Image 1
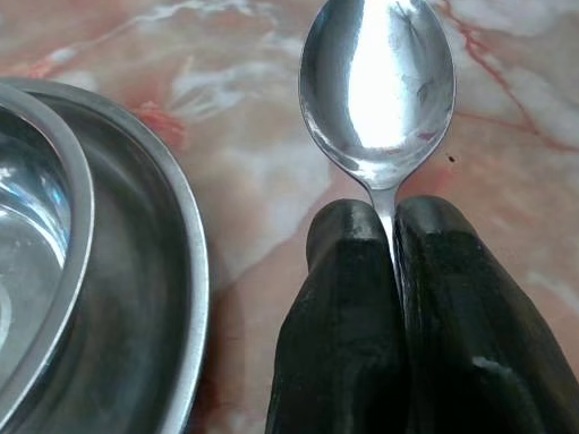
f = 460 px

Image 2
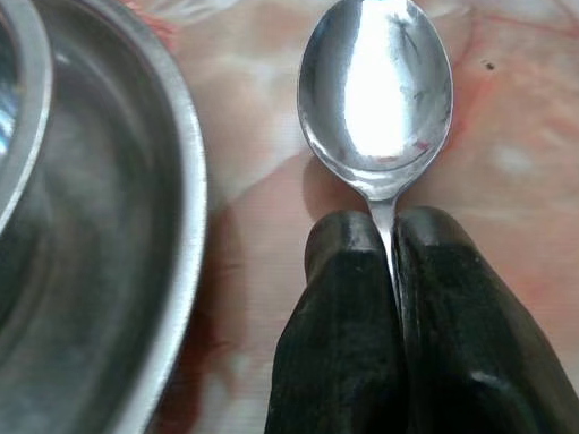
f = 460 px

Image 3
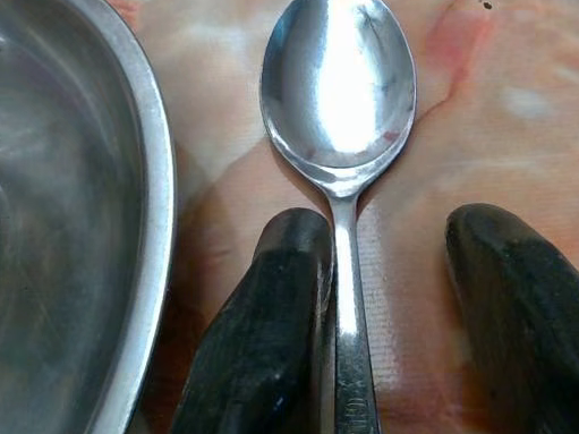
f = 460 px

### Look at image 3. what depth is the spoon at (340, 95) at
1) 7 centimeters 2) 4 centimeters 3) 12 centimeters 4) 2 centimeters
3

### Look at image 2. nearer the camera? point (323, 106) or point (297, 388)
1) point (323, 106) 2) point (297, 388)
2

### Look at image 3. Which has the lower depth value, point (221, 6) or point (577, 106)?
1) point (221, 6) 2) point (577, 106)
2

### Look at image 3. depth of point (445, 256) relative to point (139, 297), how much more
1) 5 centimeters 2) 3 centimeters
2

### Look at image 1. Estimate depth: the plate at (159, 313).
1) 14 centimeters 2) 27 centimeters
1

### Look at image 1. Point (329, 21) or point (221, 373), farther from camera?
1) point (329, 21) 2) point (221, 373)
2

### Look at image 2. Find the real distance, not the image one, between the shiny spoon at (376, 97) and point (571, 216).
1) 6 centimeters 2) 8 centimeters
1

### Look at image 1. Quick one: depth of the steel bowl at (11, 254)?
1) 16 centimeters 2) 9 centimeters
1

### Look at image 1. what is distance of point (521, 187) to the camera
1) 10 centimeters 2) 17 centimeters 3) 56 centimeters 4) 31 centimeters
2

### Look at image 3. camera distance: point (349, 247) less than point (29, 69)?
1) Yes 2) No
1

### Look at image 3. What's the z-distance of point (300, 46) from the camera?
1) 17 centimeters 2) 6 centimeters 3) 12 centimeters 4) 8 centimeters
3

